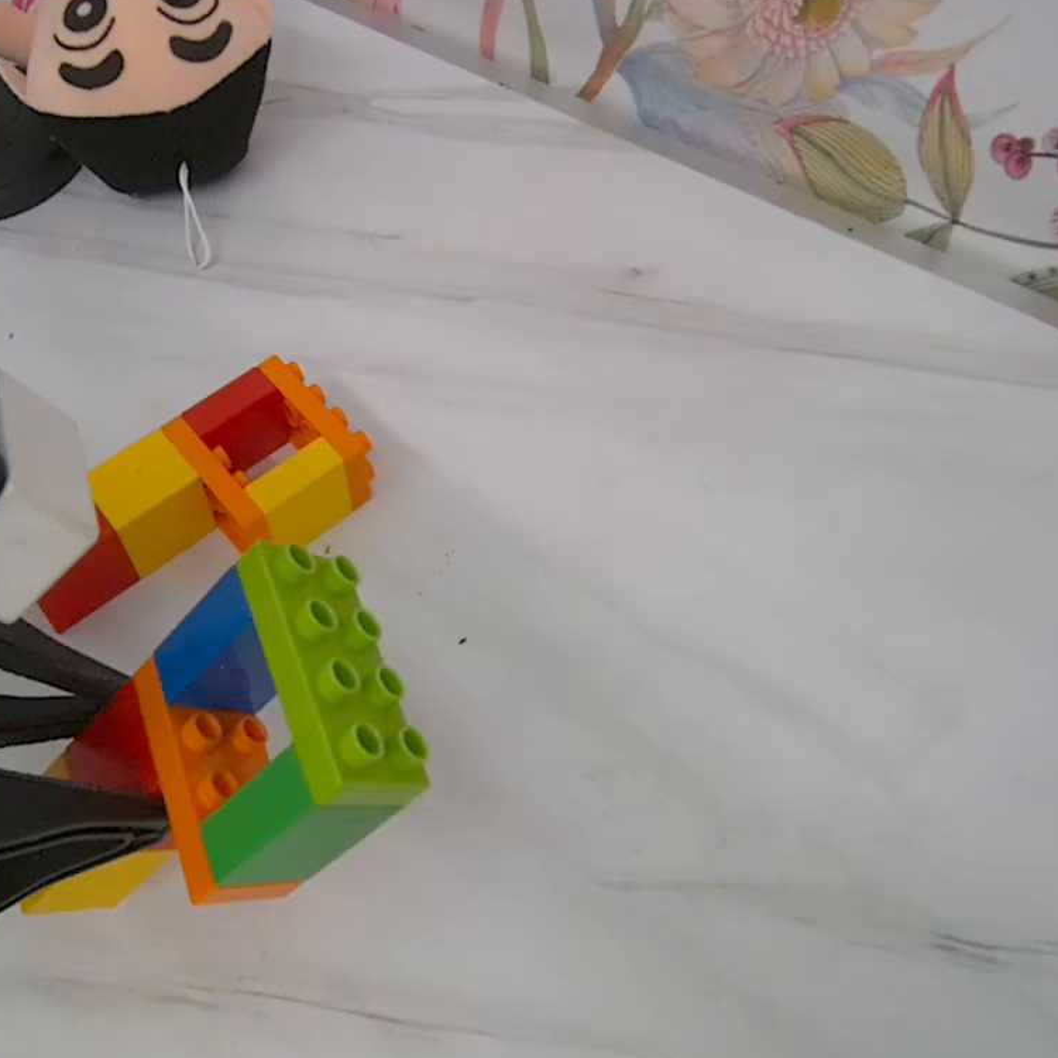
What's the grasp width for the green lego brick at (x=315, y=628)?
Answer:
2.6 cm
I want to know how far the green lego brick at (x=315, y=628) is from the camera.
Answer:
21.6 cm
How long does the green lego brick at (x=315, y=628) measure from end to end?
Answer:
6.2 cm
